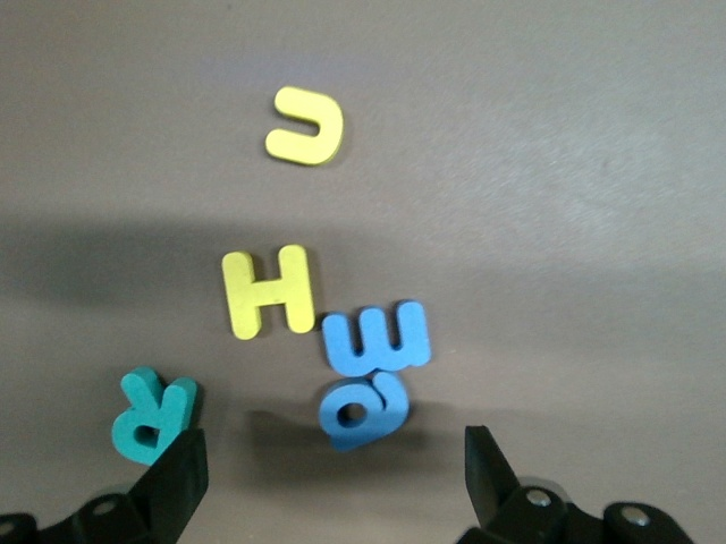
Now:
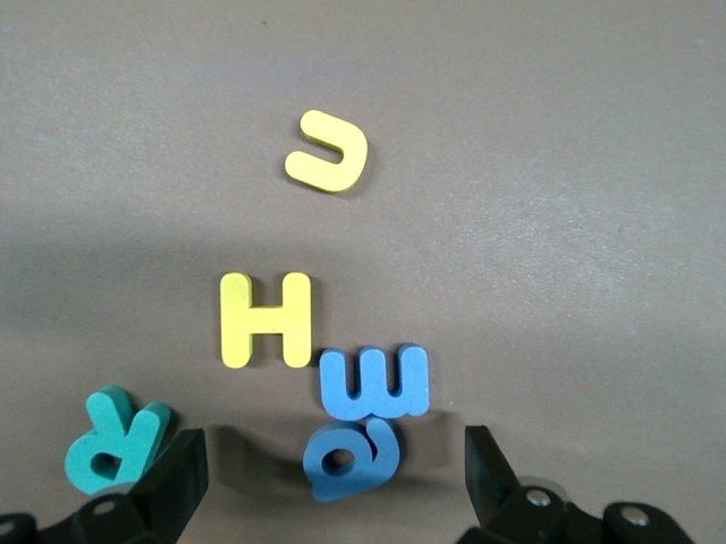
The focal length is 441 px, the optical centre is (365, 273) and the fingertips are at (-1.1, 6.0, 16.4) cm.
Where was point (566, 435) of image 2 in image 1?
[568, 370]
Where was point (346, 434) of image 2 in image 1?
[355, 389]
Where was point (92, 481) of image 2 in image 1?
[137, 450]
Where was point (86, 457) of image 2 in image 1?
[129, 430]
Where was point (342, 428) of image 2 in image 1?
[351, 384]
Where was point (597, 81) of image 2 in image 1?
[567, 14]
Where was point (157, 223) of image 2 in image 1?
[157, 215]
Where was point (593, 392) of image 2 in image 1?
[592, 327]
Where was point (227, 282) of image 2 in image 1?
[228, 262]
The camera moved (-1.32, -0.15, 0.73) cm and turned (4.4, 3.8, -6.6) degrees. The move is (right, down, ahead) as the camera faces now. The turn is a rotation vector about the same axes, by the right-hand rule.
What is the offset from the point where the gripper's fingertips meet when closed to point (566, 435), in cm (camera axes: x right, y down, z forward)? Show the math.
Match in image 1: (568, 370)
Lens distortion: small
Corrected for the turn = (568, 370) rotated by (-4.4, -3.8, 6.6) degrees = (523, 424)
Shift in x = 523 - 566 = -43 px
Pixels from centre = 523 - 365 = 158 px
Depth = (focal length · move right - pixels from centre · move ahead) / shift = (441 · (-1.32) - 158 · 0.73) / (-43) = (-582.12 - 115.34) / (-43) = -697.46 / (-43) = 16.2 cm
Right of the camera = (x - centre x) · depth / focal length = (566 - 365) · 16.2 / 441 = 7.4 cm
Down from the camera = (y - centre y) · depth / focal length = (435 - 273) · 16.2 / 441 = 6.0 cm
From the fingertips = (right, down, depth) - fingertips = (7.4, 6.0, 16.2) - (-1.1, 6.0, 16.4) = (8.5, 0.0, -0.2) cm
Between the fingers? no
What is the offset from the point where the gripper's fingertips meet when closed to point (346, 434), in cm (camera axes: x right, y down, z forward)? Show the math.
Match in image 1: (355, 389)
Lens distortion: small
Corrected for the turn = (355, 389) rotated by (-4.4, -3.8, 6.6) degrees = (309, 423)
Shift in x = 309 - 346 = -37 px
Pixels from centre = 309 - 365 = -56 px
Depth = (focal length · move right - pixels from centre · move ahead) / shift = (441 · (-1.32) - (-56) · 0.73) / (-37) = (-582.12 - (-40.88)) / (-37) = -541.24 / (-37) = 14.6 cm
Right of the camera = (x - centre x) · depth / focal length = (346 - 365) · 14.6 / 441 = -0.6 cm
Down from the camera = (y - centre y) · depth / focal length = (434 - 273) · 14.6 / 441 = 5.3 cm
From the fingertips = (right, down, depth) - fingertips = (-0.6, 5.3, 14.6) - (-1.1, 6.0, 16.4) = (0.5, -0.7, -1.8) cm
Between the fingers? yes
